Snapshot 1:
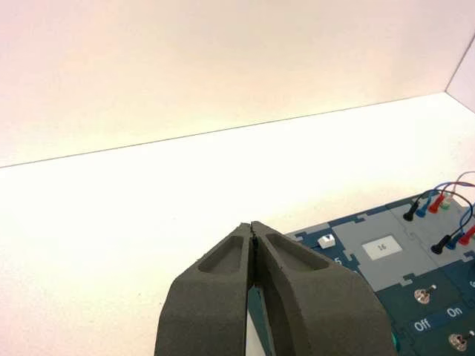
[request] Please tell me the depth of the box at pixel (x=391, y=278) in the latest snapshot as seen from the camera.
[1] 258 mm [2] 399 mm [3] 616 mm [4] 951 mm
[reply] [2]
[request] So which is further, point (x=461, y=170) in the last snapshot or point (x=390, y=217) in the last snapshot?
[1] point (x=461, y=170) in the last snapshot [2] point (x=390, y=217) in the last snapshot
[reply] [1]
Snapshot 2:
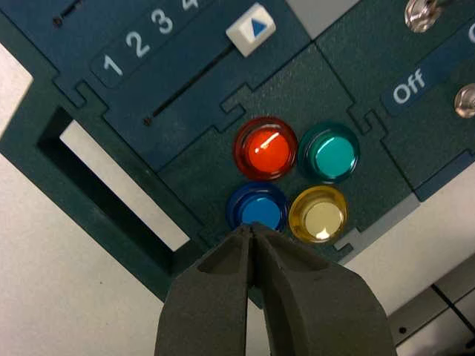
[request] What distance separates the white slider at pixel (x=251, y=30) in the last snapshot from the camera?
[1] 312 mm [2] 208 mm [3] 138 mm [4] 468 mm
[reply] [3]
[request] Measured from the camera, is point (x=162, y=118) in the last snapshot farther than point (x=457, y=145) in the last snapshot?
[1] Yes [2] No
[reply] [2]
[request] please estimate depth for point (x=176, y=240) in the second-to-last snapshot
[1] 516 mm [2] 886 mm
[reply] [1]
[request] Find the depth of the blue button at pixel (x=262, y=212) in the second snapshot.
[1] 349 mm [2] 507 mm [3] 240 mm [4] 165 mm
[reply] [4]
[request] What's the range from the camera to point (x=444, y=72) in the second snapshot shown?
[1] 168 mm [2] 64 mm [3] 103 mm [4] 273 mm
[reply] [1]
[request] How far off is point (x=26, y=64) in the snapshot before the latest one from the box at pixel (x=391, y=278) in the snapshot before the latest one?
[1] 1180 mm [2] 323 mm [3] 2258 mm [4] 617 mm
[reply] [4]
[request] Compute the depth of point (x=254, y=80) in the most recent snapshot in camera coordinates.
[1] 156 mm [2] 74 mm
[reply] [1]
